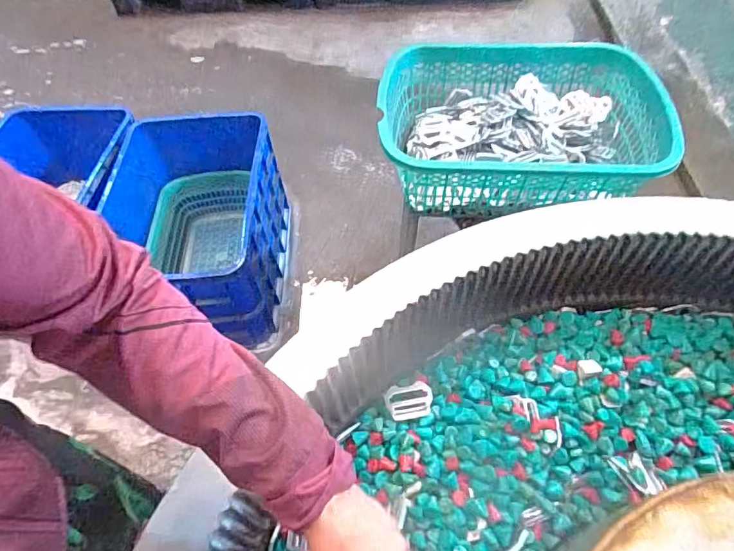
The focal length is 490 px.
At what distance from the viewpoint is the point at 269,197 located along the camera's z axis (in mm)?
1510

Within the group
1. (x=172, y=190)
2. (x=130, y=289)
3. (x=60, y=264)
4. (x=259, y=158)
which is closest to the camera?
(x=60, y=264)

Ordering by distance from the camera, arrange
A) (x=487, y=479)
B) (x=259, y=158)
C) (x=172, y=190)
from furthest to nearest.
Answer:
(x=172, y=190)
(x=259, y=158)
(x=487, y=479)

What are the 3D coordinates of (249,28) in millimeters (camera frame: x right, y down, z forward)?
(-598, -1260, 2486)

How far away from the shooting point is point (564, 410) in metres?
0.581

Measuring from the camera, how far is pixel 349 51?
2266 mm

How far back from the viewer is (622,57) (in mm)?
835

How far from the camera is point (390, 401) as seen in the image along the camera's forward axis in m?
0.599

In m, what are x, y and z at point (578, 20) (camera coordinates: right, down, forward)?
(1.013, -1.221, 2.336)

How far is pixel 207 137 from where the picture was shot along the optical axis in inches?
60.53

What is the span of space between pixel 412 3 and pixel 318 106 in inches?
29.75

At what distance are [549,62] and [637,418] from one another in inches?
24.71

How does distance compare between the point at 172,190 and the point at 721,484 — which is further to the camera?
the point at 172,190

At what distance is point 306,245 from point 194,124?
52.8 centimetres

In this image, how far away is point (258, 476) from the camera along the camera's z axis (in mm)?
328

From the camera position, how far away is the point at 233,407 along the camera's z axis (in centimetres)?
32.2

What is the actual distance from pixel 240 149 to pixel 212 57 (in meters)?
1.249

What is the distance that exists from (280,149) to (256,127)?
2.553 feet

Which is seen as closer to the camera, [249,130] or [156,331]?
[156,331]

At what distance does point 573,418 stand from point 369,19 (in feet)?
7.877

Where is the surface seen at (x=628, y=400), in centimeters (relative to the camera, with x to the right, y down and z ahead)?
(31.7, 15.1, 59.0)

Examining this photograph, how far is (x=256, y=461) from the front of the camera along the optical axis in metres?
0.322
